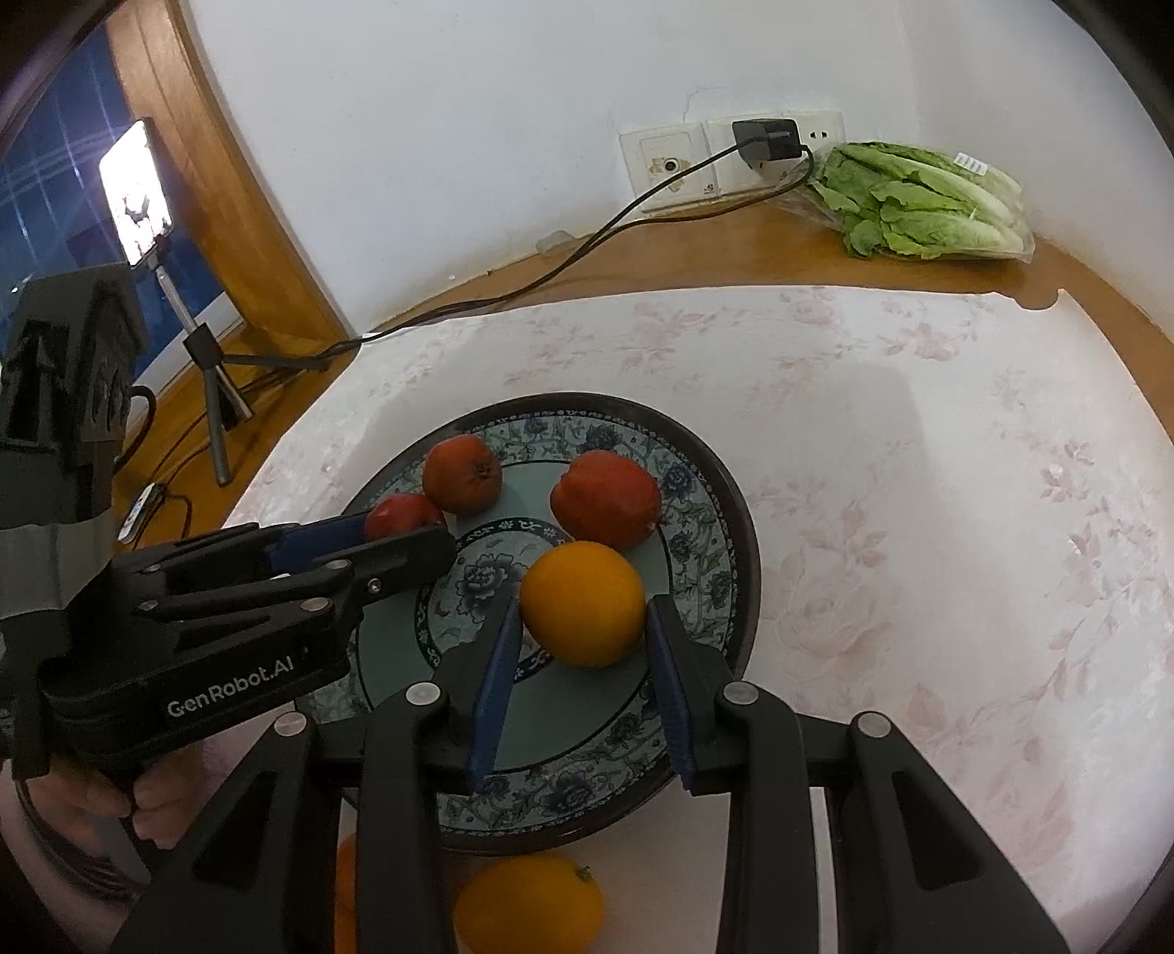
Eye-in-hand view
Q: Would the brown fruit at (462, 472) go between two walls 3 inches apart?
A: yes
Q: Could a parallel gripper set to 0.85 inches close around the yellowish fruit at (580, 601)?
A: no
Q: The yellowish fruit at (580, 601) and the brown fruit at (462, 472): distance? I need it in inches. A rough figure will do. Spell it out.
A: three inches
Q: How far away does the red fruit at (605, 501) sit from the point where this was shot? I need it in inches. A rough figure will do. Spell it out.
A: five inches
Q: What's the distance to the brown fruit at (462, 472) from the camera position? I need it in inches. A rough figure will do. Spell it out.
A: six inches
